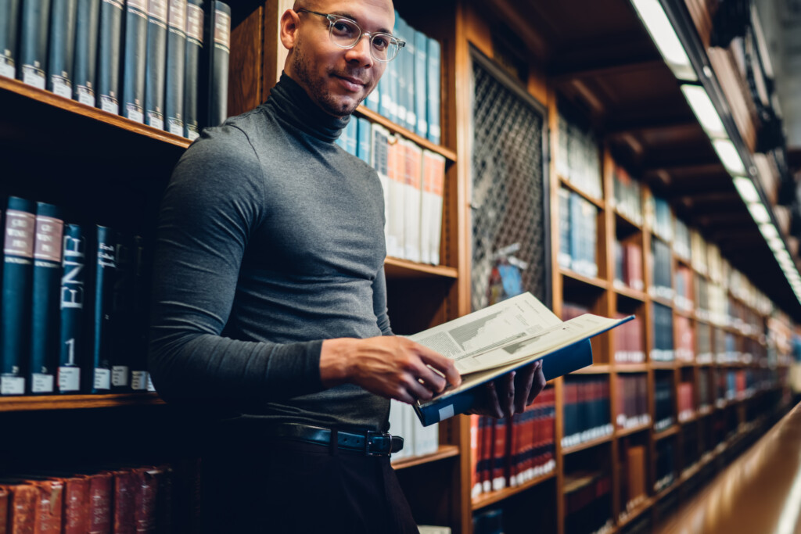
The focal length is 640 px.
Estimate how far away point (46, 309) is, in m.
0.933
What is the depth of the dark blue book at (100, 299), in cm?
99.1
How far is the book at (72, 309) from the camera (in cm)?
96.2
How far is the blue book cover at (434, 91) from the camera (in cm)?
192.0
